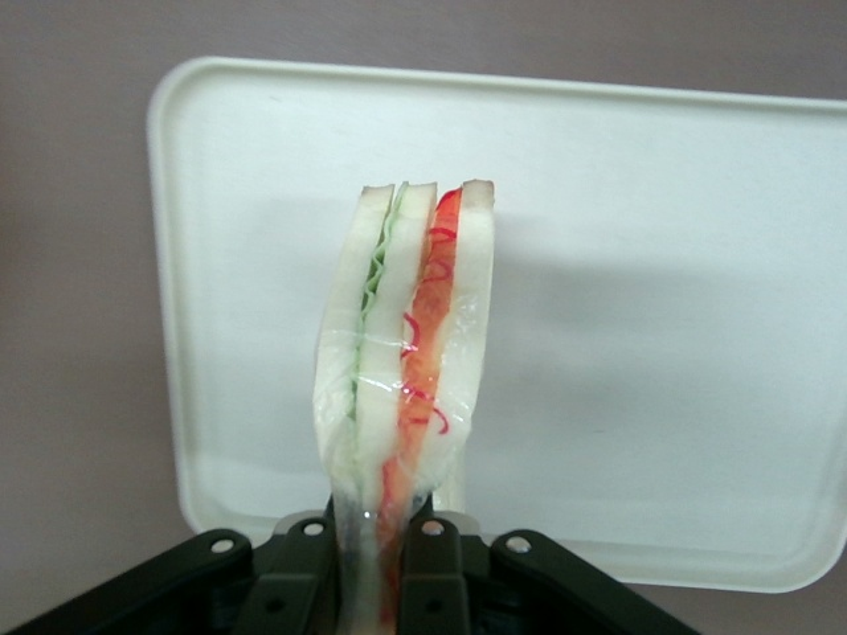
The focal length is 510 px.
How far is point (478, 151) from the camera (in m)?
0.24
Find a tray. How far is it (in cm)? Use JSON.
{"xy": [663, 266], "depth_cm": 25.7}
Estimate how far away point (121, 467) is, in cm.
30.7
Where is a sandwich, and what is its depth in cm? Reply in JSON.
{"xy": [402, 357], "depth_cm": 12.7}
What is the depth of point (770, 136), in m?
0.24
